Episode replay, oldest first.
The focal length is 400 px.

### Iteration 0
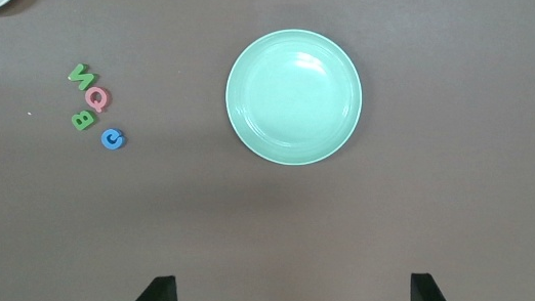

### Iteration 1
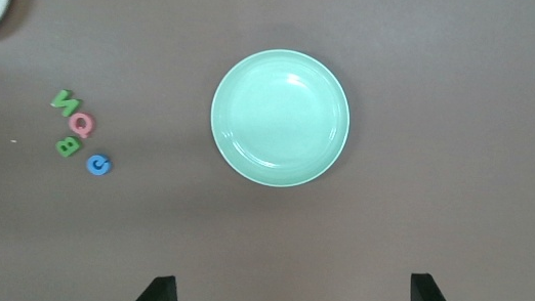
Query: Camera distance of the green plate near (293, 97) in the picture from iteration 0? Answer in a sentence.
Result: The estimated depth of the green plate near (293, 97) in the picture from iteration 0 from the camera is 60.0 cm.
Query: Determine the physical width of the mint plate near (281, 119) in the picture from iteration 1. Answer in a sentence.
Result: To fit around the mint plate near (281, 119) in the picture from iteration 1, the fingers should spread 20.0 cm.
